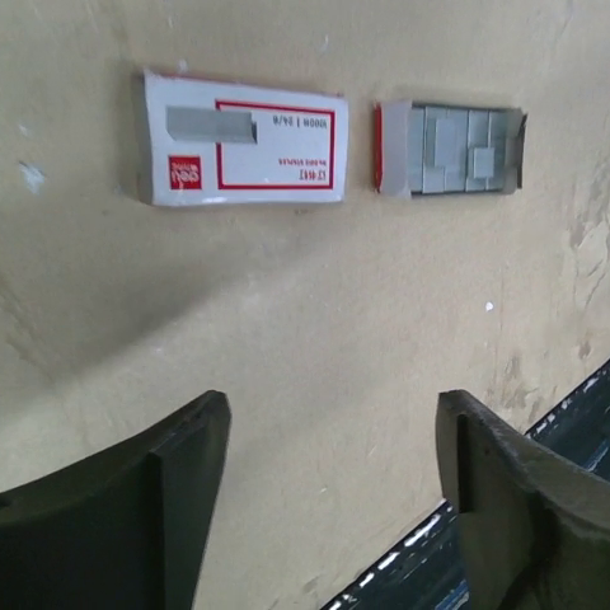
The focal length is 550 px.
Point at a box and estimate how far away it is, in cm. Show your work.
Position in the image: (245, 145)
Edge pixels: (242, 202), (246, 85)
Size in pixels = sqrt((246 - 242)**2 + (202 - 85)**2) = 117 px
True size ~ 3.6 cm
Depth = focal length * true size / size in pixels = 550 * 3.6 / 117 = 16.9 cm
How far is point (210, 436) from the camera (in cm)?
12.8
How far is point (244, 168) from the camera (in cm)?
17.3
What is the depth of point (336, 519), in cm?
25.7
